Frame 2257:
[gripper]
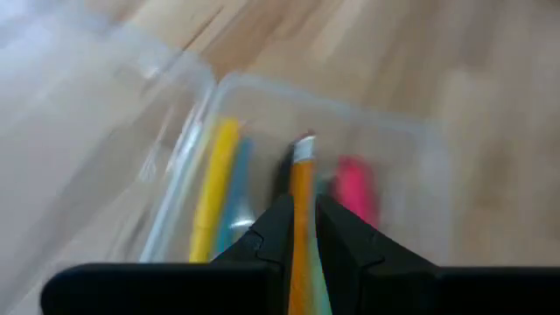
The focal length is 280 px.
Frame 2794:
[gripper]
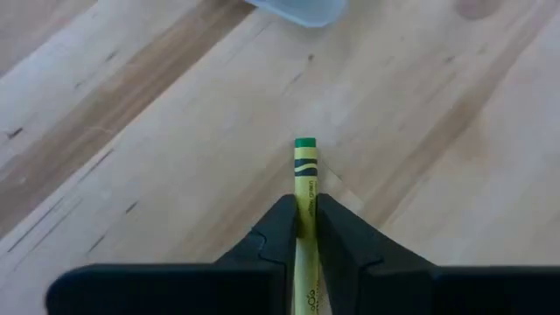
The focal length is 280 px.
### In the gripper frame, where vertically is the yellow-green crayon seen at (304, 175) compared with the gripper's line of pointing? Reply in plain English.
Target offset 1.6 centimetres up.

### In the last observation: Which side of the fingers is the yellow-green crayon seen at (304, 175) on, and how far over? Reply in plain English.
It's 0.2 centimetres to the left.

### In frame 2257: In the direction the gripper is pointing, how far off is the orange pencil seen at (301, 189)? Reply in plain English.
About 4.6 centimetres along the axis.

